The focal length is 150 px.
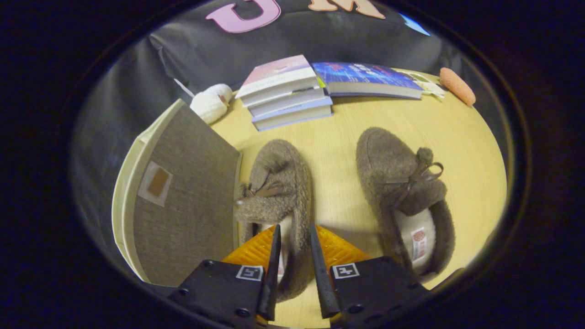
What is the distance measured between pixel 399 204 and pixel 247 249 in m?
0.134

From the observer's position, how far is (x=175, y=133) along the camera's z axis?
130 mm

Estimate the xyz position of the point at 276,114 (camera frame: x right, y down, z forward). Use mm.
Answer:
(-41, -128, 277)

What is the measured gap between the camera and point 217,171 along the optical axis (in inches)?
8.17

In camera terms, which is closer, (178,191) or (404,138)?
(178,191)

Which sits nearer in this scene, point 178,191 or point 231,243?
point 178,191

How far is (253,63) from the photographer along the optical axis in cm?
47.8

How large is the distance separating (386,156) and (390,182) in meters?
0.034

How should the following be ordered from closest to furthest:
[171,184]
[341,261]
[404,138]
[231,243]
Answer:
[341,261]
[171,184]
[231,243]
[404,138]

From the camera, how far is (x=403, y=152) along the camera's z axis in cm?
13.0

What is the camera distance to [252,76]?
29.7 centimetres

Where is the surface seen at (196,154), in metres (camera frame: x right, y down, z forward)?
(-0.133, -0.025, 0.165)

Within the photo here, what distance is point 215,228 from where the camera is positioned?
0.550 feet

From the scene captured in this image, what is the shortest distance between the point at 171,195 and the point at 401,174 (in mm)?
233

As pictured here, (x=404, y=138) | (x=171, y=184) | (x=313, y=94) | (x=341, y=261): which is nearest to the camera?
(x=341, y=261)

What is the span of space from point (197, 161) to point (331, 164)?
0.639ft

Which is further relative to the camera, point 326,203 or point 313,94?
point 313,94

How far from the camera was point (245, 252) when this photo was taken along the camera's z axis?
89 mm

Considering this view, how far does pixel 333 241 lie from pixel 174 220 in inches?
6.22

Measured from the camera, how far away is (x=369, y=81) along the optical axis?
22.9cm

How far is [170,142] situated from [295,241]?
0.184 m

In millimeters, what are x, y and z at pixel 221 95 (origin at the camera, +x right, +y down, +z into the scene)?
(-231, -266, 363)

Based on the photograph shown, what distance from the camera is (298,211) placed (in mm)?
147
